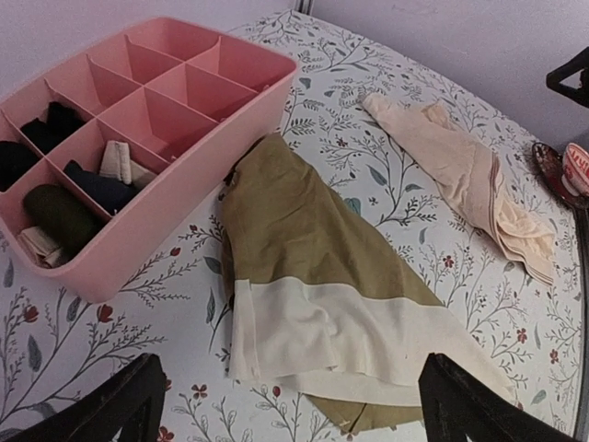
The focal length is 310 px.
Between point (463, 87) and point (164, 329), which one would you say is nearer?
point (164, 329)

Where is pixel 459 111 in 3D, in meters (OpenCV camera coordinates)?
(0.294, -0.184, 0.477)

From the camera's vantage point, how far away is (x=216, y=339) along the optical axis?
22.0cm

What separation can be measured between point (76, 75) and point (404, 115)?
1.420 feet

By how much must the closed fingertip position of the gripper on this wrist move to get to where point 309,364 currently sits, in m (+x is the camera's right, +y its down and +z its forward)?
(0.012, 0.053, 0.113)

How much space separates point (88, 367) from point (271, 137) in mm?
267

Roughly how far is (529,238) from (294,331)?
325 mm

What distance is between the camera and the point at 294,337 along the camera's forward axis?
0.691ft

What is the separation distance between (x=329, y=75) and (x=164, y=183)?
1.159 feet

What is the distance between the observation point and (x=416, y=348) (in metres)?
0.228

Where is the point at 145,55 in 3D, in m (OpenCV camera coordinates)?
(-0.179, -0.198, 0.323)

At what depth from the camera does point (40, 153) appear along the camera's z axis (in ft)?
0.668

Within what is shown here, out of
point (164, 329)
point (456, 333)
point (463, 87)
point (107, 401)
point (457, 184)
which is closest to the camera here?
point (107, 401)

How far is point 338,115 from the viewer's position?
39.5 centimetres

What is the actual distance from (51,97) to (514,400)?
0.578m

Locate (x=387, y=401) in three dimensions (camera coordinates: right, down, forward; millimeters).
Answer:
(75, 144, 209)

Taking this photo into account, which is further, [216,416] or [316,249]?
[316,249]

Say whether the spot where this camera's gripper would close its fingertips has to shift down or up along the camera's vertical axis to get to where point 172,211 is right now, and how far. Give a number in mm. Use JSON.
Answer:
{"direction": "up", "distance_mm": 56}

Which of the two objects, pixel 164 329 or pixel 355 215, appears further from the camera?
pixel 355 215

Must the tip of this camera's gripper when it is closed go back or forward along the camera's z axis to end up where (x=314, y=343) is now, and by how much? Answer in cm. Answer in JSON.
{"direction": "forward", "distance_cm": 11.7}

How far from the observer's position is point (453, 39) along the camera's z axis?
53.7 cm

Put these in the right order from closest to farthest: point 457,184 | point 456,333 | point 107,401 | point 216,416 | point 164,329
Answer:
point 107,401 → point 216,416 → point 164,329 → point 456,333 → point 457,184

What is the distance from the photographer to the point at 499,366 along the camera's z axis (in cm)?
23.5

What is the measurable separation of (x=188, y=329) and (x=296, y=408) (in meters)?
0.101

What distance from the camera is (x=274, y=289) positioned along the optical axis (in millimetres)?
230

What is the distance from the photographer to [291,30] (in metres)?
0.535

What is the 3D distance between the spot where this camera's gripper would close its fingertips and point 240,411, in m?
0.137
